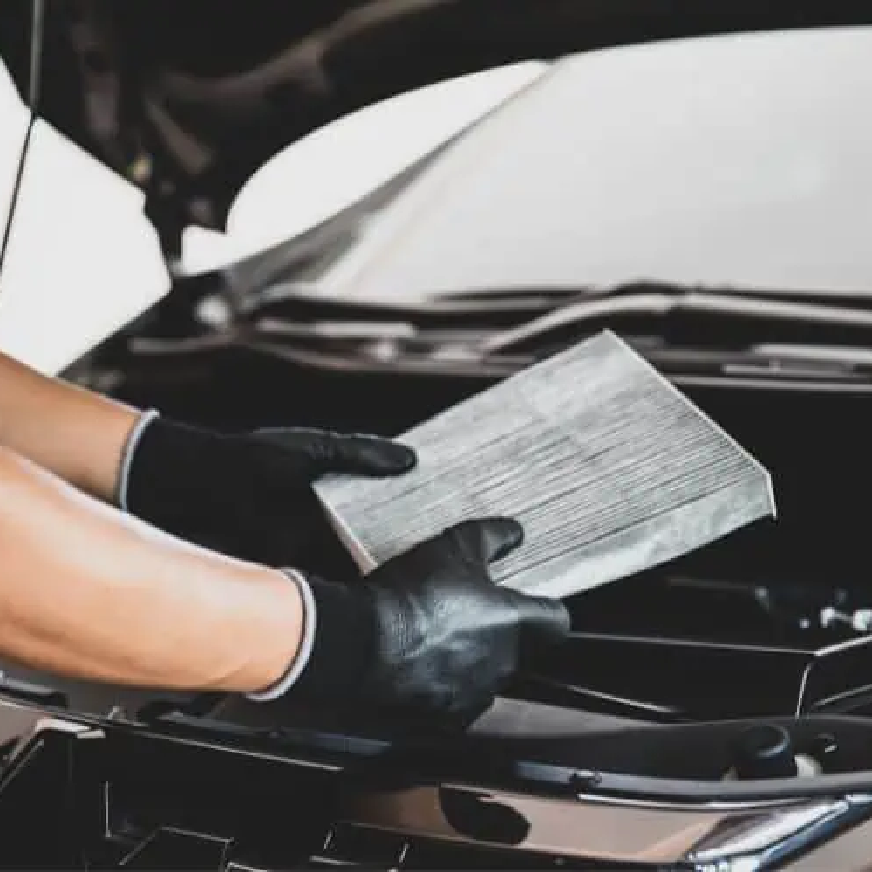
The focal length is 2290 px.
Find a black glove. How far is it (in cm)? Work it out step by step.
Position in the image: (428, 630)
Edge pixels: (285, 693), (560, 602)
Size in the image = √((560 - 285)² + (693 - 602)²) = 290 px
True size ≈ 16.2 cm
Distance = focal length · true size / size in the image = 2290 · 16.2 / 290 = 127.9 cm
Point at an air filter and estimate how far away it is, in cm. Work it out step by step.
Position in the image: (565, 475)
Edge pixels: (321, 496), (761, 464)
Size in the image = √((761 - 321)² + (496 - 464)²) = 441 px
True size ≈ 27.4 cm
Distance = focal length · true size / size in the image = 2290 · 27.4 / 441 = 142.3 cm
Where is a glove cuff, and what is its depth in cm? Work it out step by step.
Position in the image: (304, 642)
Edge pixels: (278, 698), (311, 586)
Size in the image = √((311 - 278)² + (698 - 586)²) = 117 px
True size ≈ 6.3 cm
Distance = focal length · true size / size in the image = 2290 · 6.3 / 117 = 123.3 cm
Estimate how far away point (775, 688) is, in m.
1.42
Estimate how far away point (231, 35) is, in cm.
179.7
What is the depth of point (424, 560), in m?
1.31
